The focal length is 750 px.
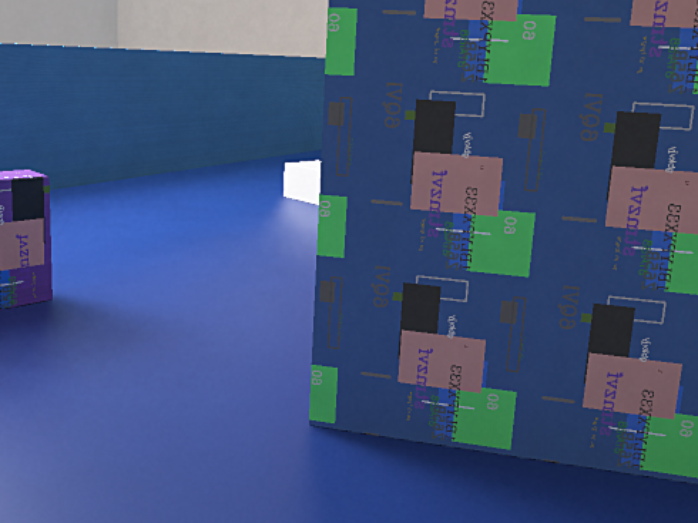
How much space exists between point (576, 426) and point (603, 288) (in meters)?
0.05

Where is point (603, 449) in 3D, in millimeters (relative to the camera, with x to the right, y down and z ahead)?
(88, 65, 269)

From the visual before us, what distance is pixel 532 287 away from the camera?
0.852 ft

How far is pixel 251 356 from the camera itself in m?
0.35

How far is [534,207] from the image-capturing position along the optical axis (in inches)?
9.95

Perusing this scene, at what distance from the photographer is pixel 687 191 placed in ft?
0.80

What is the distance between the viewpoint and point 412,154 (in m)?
0.26

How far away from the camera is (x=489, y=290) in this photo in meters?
0.26

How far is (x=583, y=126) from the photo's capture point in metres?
0.24

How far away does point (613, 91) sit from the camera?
0.24 metres

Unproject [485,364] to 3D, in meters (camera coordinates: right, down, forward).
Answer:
(0.048, 0.036, 0.270)

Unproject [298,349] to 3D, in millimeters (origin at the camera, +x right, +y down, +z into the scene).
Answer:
(-24, 42, 362)

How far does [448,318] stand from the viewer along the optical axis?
268 millimetres

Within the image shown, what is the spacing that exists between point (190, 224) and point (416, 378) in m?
0.37
